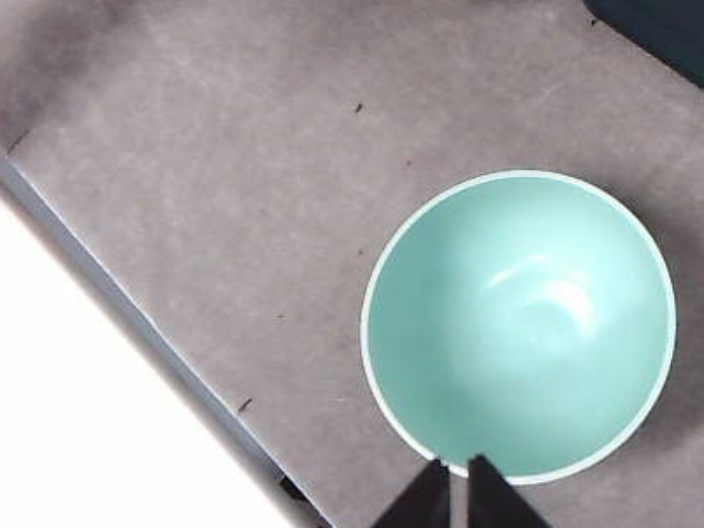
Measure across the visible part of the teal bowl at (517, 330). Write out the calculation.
True size ~ 11.6 cm
Opposite edges: (366, 297), (672, 353)
Apparent size = sqrt((672 - 366)**2 + (353 - 297)**2) = 311 px
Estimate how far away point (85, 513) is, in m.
0.384
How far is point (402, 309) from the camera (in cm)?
32.0
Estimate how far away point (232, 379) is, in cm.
38.4
